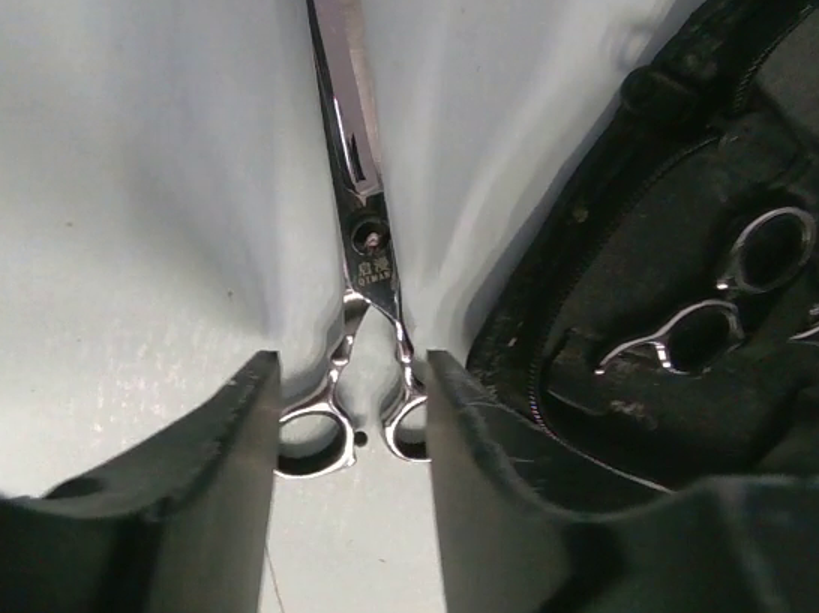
- From the camera's view, to sweep the black pouch at <771, 212> away from the gripper, do you sweep to the right?
- Yes
- Which side edge of the image does the scissors at <369, 269> manage to be nearer to than the black pouch at <771, 212>, right or left?
- Left
